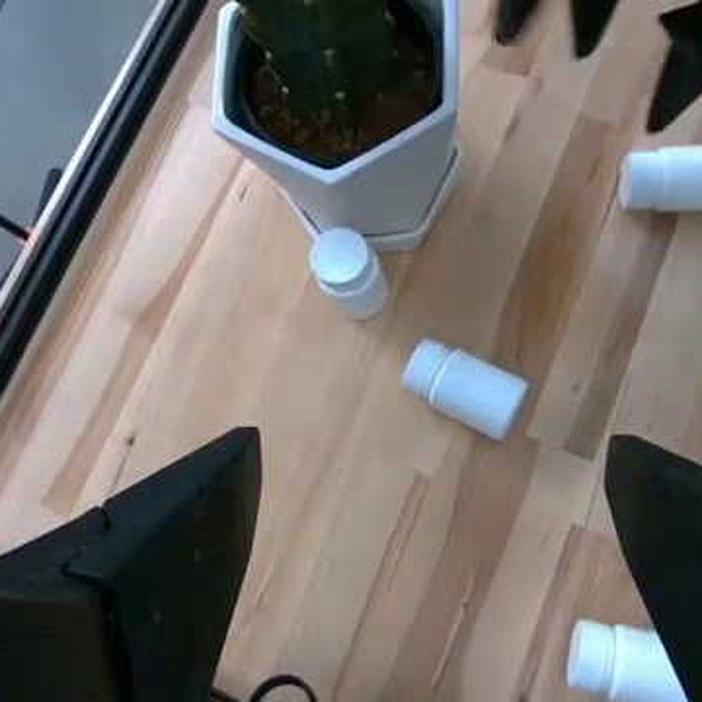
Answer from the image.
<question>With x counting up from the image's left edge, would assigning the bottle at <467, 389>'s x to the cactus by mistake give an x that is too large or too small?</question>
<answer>too large</answer>
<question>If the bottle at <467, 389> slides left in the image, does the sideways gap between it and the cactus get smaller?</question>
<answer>yes</answer>
